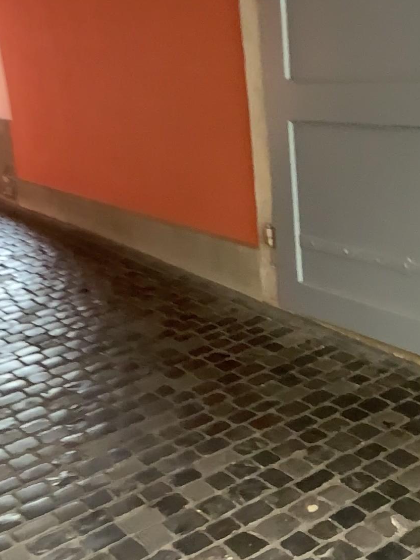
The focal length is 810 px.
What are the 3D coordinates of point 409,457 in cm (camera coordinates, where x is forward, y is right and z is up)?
(249, 61, -55)

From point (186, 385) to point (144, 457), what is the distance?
0.50 meters

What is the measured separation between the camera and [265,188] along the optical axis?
357 centimetres

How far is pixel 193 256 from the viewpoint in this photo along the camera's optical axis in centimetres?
421

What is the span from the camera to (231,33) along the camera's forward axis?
11.6ft

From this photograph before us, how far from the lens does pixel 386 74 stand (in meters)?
2.83

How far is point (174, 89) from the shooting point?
3996 mm

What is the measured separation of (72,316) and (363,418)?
1.63 metres

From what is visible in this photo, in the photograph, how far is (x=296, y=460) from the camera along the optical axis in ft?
8.27

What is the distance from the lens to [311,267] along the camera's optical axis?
3.45 meters

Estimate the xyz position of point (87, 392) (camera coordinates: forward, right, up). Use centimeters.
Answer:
(308, -46, -43)

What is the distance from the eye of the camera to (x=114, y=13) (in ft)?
14.0

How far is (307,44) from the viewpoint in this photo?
311 centimetres

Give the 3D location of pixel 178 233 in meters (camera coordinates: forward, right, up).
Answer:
(4.31, -0.17, 0.25)
